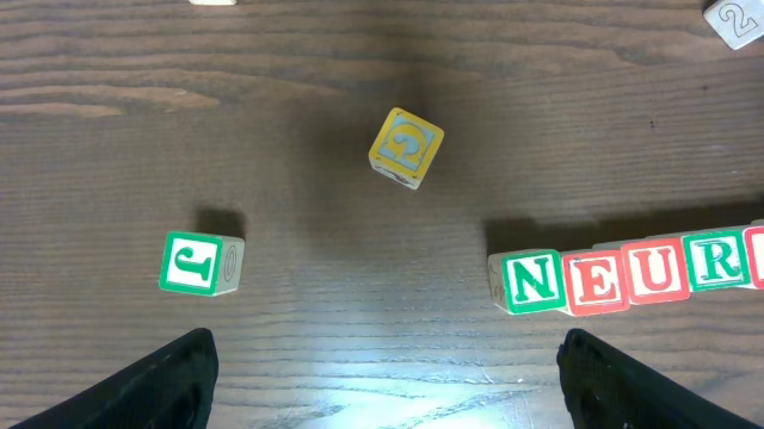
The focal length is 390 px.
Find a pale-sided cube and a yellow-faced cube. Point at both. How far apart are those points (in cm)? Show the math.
Pale-sided cube: pixel (203, 260), depth ≈ 19.6 cm
Yellow-faced cube: pixel (407, 143), depth ≈ 19.8 cm
Offset in the image plane ≈ 11.9 cm
Depth offset = 19.8 − 19.6 = 0.2 cm
Straight-line distance = √(offset in the image plane² + depth offset²) = √(11.9² + 0.2²) = 11.9 cm
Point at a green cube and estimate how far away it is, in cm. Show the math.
Pixel: (714, 249)
Edge pixels: (712, 231), (720, 288)
Size in the image = √((720 − 712)² + (288 − 231)²) = 58 px
Real size ≈ 2.8 cm
Distance from the camera = focal length × real size ÷ size in the image = 390 × 2.8 ÷ 58 = 18.8 cm
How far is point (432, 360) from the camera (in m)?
0.219
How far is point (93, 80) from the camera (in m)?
0.238
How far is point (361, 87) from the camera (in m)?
0.233
